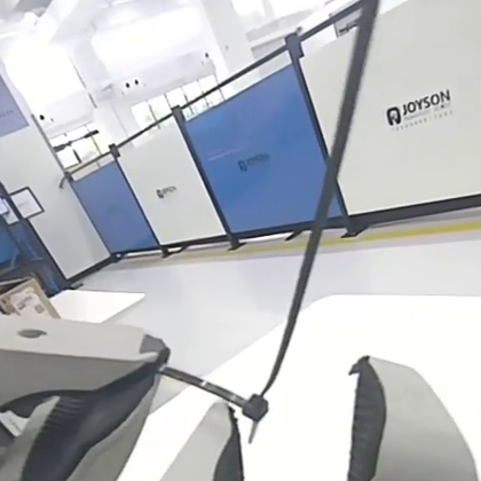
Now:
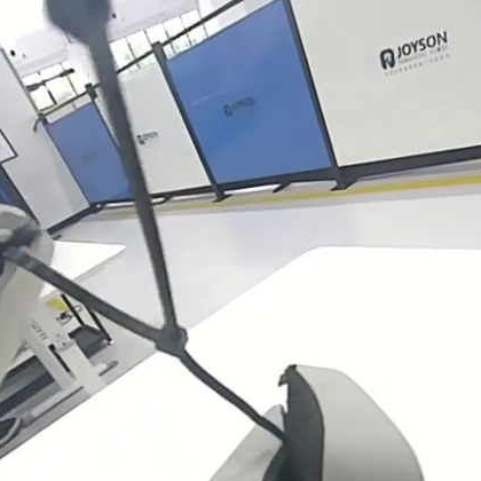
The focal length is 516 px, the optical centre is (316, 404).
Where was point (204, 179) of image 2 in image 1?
[219, 229]
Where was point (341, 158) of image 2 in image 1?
[351, 207]
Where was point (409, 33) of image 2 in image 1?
[414, 92]
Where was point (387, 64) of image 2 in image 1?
[393, 121]
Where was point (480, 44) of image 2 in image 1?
out of view
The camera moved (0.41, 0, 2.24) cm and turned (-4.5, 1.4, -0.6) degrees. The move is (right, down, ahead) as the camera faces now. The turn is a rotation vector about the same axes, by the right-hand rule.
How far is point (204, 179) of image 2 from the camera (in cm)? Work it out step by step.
Same point in image 1: (219, 229)
Lens distortion: small
Without the rotation = (219, 229) rotated by (4.5, -1.4, 0.6) degrees = (205, 180)
Parallax in x = 205 - 204 = 1 px, too small to triangulate
Depth ~ 330.4 cm
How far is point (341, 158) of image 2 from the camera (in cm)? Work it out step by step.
Same point in image 1: (351, 207)
Lens distortion: small
Without the rotation = (351, 207) rotated by (4.5, -1.4, 0.6) degrees = (342, 160)
Parallax in y = 160 - 158 = 2 px, too small to triangulate
Depth ~ 259.6 cm
